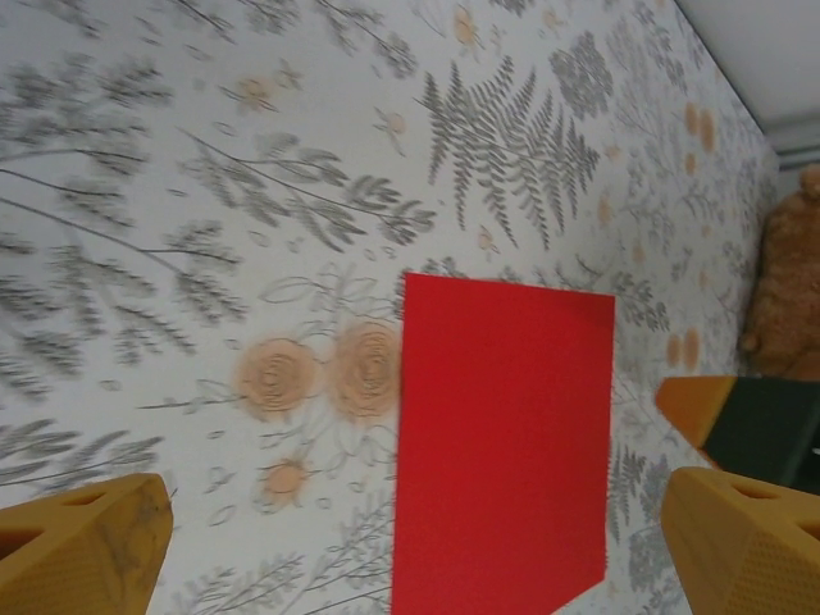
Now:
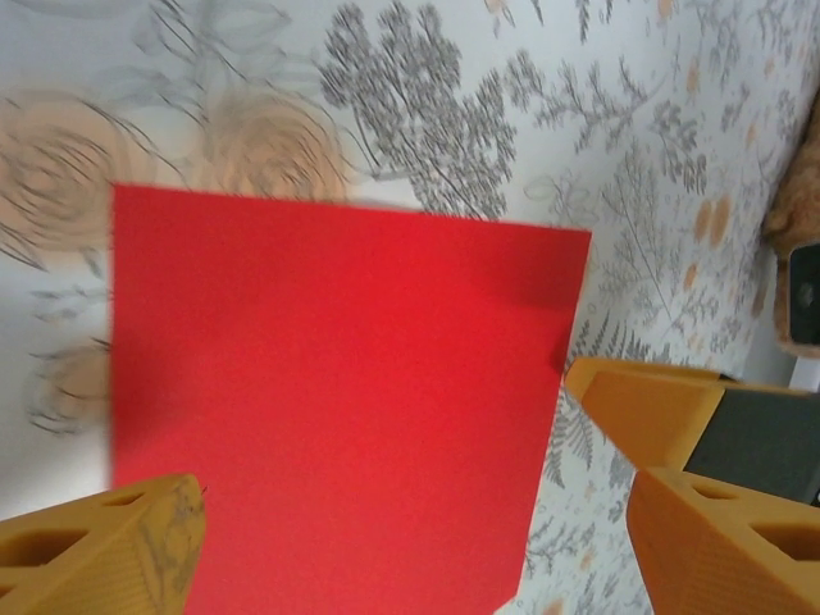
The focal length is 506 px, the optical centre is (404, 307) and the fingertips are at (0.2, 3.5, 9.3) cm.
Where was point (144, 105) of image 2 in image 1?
[312, 336]
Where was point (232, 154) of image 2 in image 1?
[349, 354]
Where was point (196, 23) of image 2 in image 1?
[335, 294]
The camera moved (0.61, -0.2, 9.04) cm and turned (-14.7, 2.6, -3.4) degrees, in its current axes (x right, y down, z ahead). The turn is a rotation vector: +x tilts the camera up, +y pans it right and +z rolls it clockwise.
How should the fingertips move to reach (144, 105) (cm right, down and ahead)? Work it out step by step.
Same point in image 1: (312, 336)
Lens distortion: small
With the camera's turn undone = (312, 336) rotated by (14.7, -2.6, 3.4) degrees = (288, 198)
Shift in x = 288 - 144 = 144 px
Pixels from centre = 288 - 404 = -116 px
Depth = (focal length × move right - pixels from centre × move ahead) / shift = (506 × 0.61 - (-116) × 9.04) / 144 = (308.66 - (-1048.64)) / 144 = 1357.3 / 144 = 9.4 cm
Right of the camera = (x - centre x) × depth / focal length = (144 - 404) × 9.4 / 506 = -4.8 cm
Down from the camera = (y - centre y) × depth / focal length = (105 - 307) × 9.4 / 506 = -3.8 cm
Offset = (right, down, depth) - fingertips = (-4.8, -3.8, 9.4) - (0.2, 3.5, 9.3) = (-5.0, -7.3, 0.1) cm
Is that point where the fingertips would close? no
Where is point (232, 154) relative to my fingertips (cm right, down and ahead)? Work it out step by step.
Same point in image 1: (349, 354)
Lens distortion: small
With the camera's turn undone = (349, 354) rotated by (14.7, -2.6, 3.4) degrees = (326, 219)
Shift in x = 326 - 232 = 94 px
Pixels from centre = 326 - 404 = -78 px
Depth = (focal length × move right - pixels from centre × move ahead) / shift = (506 × 0.61 - (-78) × 9.04) / 94 = (308.66 - (-705.12)) / 94 = 1013.78 / 94 = 10.8 cm
Right of the camera = (x - centre x) × depth / focal length = (232 - 404) × 10.8 / 506 = -3.7 cm
Down from the camera = (y - centre y) × depth / focal length = (154 - 307) × 10.8 / 506 = -3.3 cm
Offset = (right, down, depth) - fingertips = (-3.7, -3.3, 10.8) - (0.2, 3.5, 9.3) = (-3.9, -6.8, 1.5) cm
Is that point where the fingertips would close? no
